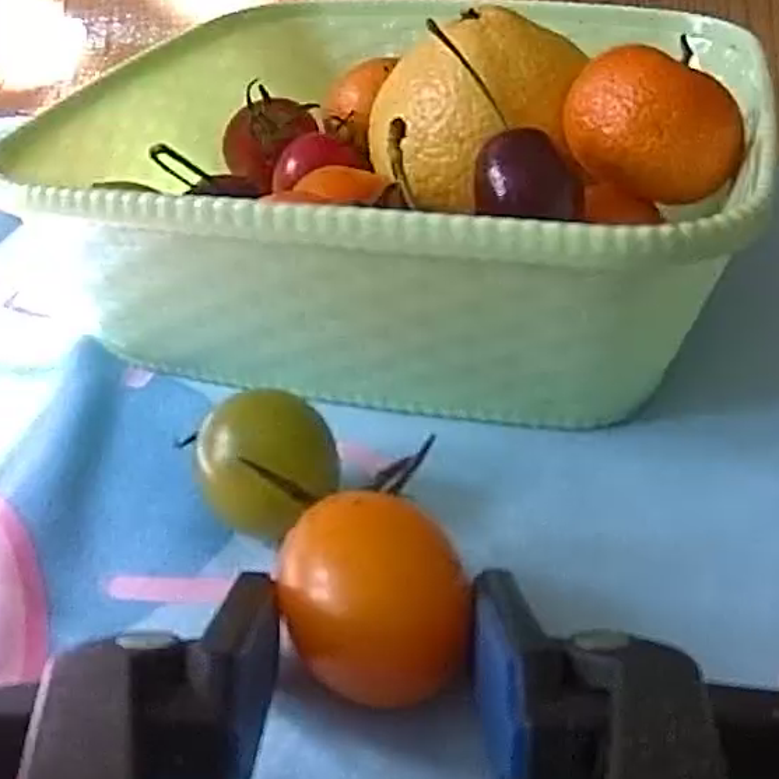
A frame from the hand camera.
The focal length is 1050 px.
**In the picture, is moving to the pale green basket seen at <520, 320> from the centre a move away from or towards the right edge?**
Towards

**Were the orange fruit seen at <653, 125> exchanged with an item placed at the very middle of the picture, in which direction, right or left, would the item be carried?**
Right

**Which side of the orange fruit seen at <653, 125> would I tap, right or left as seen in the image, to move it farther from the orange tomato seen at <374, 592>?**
Left

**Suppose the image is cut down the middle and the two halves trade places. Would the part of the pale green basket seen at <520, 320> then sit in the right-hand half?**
No

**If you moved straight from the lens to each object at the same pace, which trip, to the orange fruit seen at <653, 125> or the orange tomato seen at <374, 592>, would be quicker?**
The orange tomato

